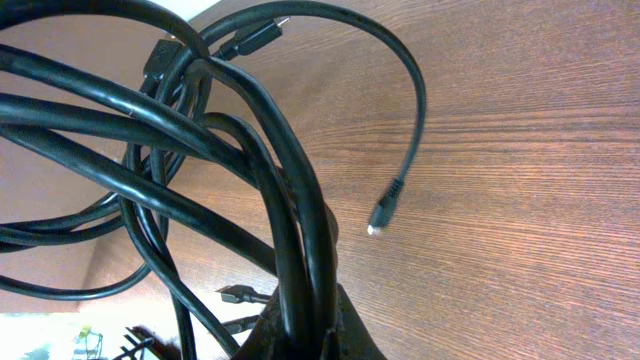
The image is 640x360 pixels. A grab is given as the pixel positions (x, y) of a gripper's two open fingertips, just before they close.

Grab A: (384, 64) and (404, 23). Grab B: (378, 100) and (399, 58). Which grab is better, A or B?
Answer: A

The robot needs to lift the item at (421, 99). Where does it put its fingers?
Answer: [[384, 74], [412, 31]]

